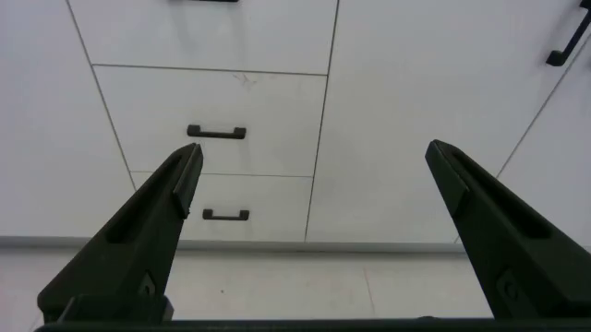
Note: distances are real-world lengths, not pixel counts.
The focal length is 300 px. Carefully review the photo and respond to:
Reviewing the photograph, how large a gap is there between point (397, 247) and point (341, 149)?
0.417 m

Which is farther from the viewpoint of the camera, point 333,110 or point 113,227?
point 333,110

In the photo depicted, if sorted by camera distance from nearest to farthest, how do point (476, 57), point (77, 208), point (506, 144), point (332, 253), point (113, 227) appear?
point (113, 227) → point (476, 57) → point (506, 144) → point (77, 208) → point (332, 253)

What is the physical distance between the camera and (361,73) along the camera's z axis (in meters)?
0.489

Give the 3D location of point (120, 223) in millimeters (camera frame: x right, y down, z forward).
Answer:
(-49, 15, 85)

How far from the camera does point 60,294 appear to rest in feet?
0.214

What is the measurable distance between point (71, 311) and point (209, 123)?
506mm

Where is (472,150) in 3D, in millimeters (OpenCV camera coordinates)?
(349, -40, 590)

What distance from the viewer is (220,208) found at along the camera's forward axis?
672 mm

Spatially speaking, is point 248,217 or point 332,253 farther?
point 332,253

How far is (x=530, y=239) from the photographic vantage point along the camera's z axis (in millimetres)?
84

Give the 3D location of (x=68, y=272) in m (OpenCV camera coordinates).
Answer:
(-0.052, 0.023, 0.070)

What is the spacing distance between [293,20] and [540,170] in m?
0.591

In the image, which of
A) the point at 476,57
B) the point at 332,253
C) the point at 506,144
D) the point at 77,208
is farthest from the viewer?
the point at 332,253

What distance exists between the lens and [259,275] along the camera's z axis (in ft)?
2.552

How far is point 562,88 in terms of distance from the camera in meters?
0.518

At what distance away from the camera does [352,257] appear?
0.837 meters

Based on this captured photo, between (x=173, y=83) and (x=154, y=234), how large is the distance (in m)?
0.471

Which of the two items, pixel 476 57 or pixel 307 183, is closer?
pixel 476 57

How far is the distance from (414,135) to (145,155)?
0.512 meters

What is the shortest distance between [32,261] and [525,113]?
113.9 cm

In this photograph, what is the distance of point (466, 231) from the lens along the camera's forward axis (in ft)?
0.332

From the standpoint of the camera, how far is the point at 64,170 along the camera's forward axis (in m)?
0.605
